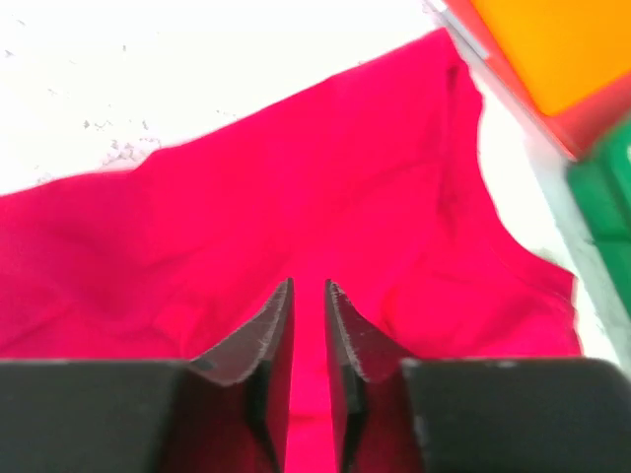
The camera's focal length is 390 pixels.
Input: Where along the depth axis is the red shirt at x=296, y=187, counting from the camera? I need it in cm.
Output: 25.2
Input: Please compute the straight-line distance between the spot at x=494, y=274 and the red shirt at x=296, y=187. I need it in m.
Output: 0.142
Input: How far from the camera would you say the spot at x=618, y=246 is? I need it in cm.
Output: 23.4
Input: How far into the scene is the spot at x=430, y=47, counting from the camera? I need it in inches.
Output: 9.5
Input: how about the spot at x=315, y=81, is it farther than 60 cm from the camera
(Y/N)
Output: N
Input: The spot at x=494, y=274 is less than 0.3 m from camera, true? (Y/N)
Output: Y
